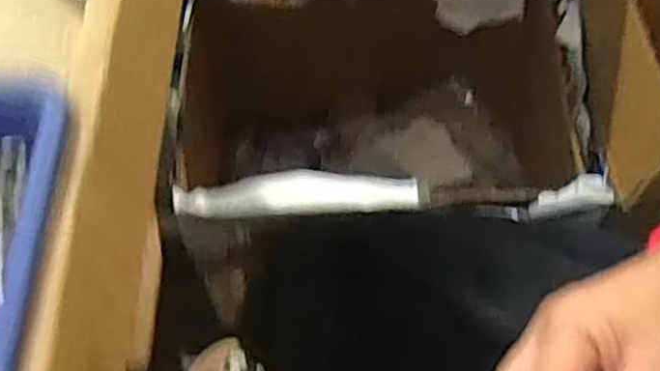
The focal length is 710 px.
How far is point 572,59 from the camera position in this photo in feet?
2.436

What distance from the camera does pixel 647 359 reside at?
0.866 ft

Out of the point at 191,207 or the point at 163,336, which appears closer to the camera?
the point at 191,207

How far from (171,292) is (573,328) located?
0.787 metres

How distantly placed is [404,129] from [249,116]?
21.7 centimetres

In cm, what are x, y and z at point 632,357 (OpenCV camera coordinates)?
(11.5, 6.5, 26.6)

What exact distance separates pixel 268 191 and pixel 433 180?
12.01 inches

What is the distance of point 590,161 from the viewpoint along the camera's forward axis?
0.734m

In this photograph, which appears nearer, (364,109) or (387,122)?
(387,122)

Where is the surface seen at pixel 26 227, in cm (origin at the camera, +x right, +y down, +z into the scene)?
(-8.5, 1.2, 20.0)

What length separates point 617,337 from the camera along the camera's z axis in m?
0.270

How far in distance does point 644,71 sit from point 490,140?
0.246 meters

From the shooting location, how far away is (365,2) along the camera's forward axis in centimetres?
84.9

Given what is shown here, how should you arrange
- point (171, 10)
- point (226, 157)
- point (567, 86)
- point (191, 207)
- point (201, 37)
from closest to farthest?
point (171, 10)
point (191, 207)
point (567, 86)
point (201, 37)
point (226, 157)

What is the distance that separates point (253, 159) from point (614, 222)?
1.618ft

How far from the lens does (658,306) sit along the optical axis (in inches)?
10.77

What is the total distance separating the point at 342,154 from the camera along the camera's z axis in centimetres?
101.3

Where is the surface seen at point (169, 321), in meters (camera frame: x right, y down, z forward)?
(-0.222, 0.188, 0.990)

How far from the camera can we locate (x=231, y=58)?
885 mm

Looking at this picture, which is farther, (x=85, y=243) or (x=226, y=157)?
(x=226, y=157)

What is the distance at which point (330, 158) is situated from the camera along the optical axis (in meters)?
1.011

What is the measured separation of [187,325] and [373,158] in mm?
352

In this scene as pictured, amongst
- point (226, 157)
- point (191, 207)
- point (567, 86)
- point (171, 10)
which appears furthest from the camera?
point (226, 157)
